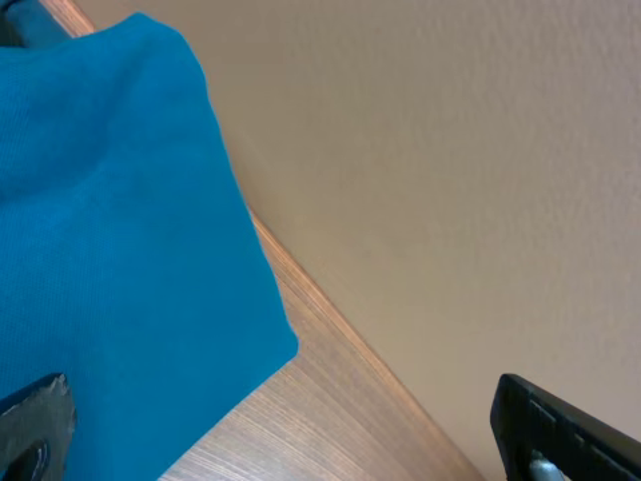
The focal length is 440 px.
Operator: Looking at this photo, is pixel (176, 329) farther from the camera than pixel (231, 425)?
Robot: No.
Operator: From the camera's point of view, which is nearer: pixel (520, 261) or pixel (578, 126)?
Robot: Pixel (578, 126).
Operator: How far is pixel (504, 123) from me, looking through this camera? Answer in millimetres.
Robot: 283mm.
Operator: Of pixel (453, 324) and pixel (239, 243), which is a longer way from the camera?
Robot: Pixel (453, 324).
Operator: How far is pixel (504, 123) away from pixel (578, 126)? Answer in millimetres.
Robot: 41mm.
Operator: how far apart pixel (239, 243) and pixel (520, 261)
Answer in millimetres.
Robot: 257mm.
